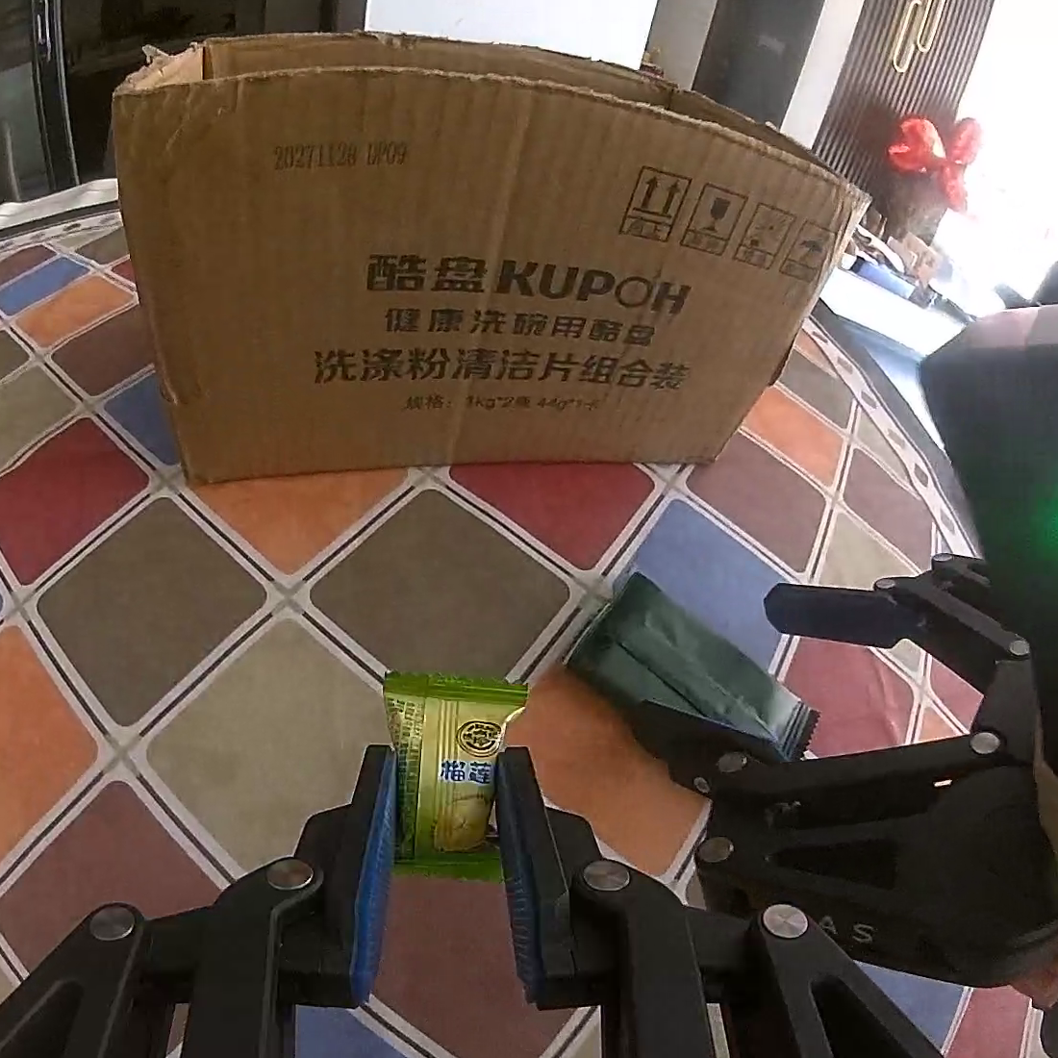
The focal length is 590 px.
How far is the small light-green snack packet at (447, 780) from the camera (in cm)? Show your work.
Physical span ~ 4.1 cm
Edges: (439, 874), (456, 677)
Span in pixels = sqrt((456 - 439)**2 + (874 - 677)**2) = 198 px
Distance from the camera = focal length * physical span / span in pixels = 590 * 4.1 / 198 = 12.2 cm
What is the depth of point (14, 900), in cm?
12.7
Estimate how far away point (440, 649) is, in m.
0.187
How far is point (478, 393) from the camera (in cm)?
19.3
